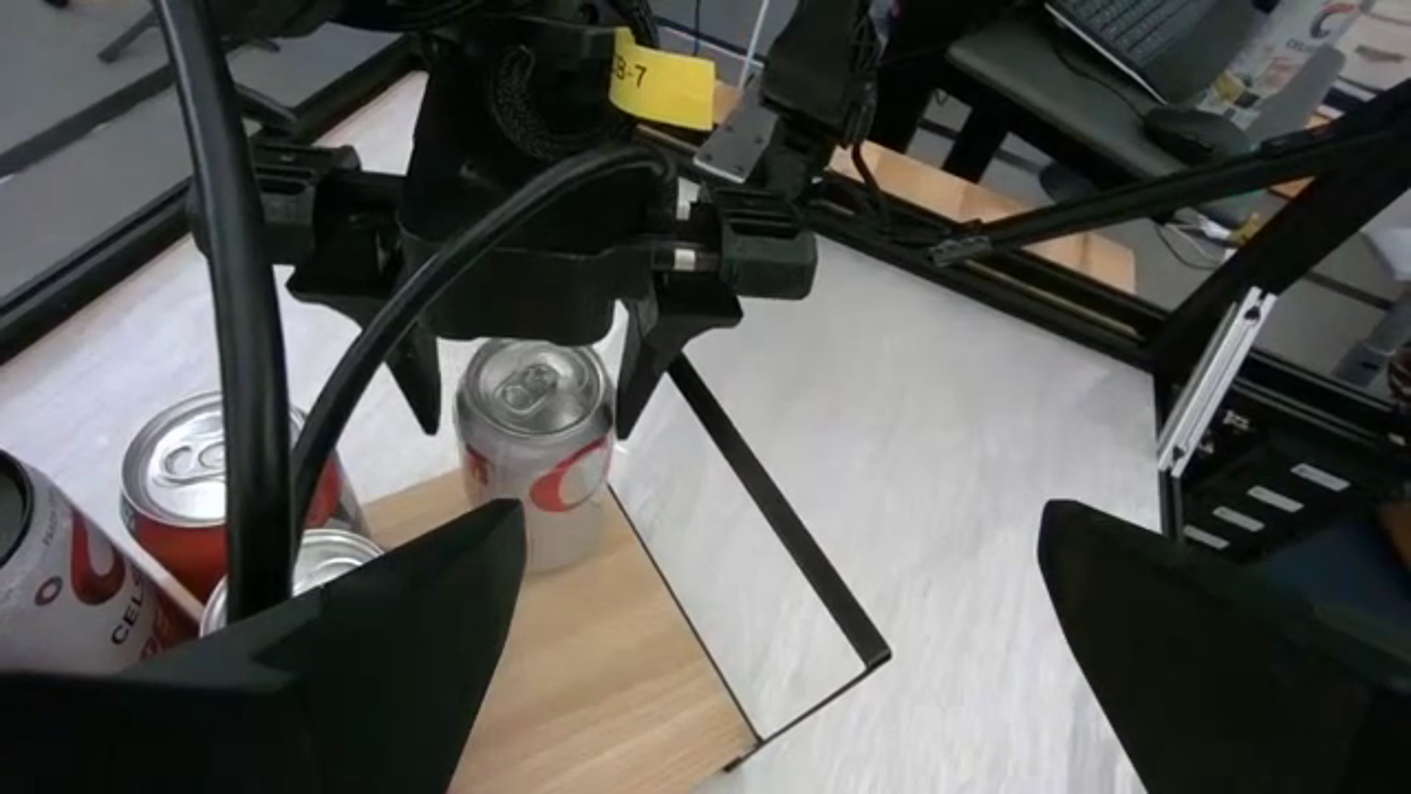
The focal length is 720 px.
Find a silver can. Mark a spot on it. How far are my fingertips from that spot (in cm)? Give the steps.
Where the fingertips would meet: pixel (778, 529), depth ≈ 11.0 cm
Silver can: pixel (536, 384), depth ≈ 27.8 cm
Forward = object depth − fingertip depth = 27.8 − 11.0 = 16.8 cm
Right of the fingertips ≈ -7.8 cm
Down from the fingertips ≈ -2.7 cm
Distance = √(forward² + right² + down²) = √(16.8² + (-7.8)² + (-2.7)²) = 18.7 cm
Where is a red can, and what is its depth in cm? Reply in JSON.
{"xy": [91, 618], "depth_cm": 20.4}
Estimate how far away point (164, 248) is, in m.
0.474
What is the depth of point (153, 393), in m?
0.414
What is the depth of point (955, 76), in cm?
79.7
